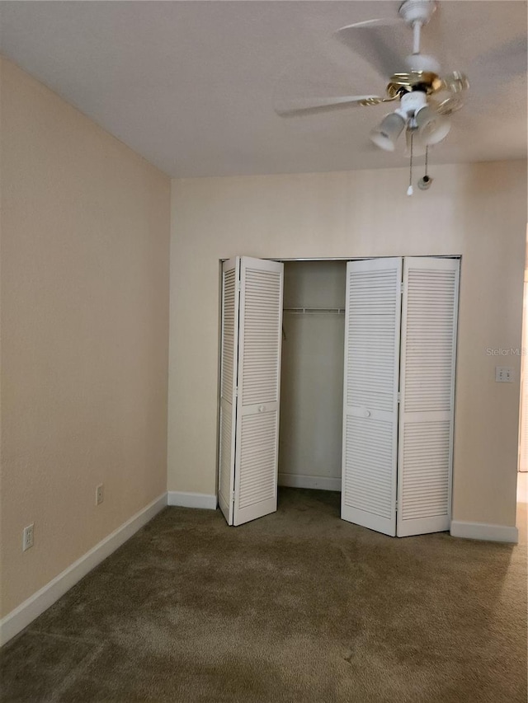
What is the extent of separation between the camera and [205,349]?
387 cm

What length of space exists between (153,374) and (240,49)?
7.57 ft

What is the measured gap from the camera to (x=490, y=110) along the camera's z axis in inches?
100

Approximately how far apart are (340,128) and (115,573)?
115 inches

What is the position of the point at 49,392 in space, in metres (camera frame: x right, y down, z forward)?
(-1.11, 0.21, 2.47)

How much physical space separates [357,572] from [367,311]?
5.78 ft

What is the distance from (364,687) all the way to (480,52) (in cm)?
271

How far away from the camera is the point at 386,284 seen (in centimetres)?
343

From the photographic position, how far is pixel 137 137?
3025mm

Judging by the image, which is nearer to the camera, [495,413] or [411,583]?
[411,583]

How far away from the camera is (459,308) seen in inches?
135

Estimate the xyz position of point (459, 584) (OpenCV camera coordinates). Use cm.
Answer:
(113, 136, 279)

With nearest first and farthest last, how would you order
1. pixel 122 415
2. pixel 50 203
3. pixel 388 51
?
pixel 388 51, pixel 50 203, pixel 122 415

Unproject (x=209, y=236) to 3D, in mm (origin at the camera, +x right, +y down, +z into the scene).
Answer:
(-437, -921, 3826)

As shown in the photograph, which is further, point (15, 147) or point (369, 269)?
point (369, 269)

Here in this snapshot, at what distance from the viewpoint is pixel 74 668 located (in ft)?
6.73

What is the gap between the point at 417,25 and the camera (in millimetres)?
1769

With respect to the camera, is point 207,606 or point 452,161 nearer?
point 207,606

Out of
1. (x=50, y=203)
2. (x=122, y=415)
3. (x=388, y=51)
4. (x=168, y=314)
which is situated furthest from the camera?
(x=168, y=314)

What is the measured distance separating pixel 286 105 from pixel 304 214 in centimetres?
183

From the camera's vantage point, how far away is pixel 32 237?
2322 mm

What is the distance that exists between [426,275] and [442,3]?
1879 mm

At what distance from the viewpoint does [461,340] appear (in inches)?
135
